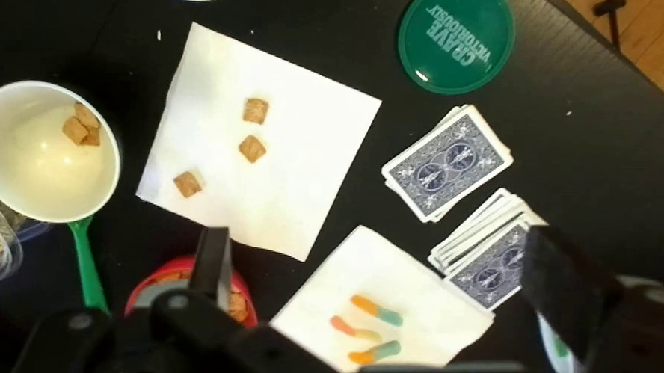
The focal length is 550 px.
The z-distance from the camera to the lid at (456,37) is 44.0 cm.
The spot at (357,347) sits 56.0 cm from the camera.
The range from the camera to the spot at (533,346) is 56.7 cm.
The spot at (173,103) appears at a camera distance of 45.7 cm.
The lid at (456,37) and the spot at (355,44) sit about 7.8 cm from each other.
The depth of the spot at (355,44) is 44.2 cm.
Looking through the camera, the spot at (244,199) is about 49.4 cm away.
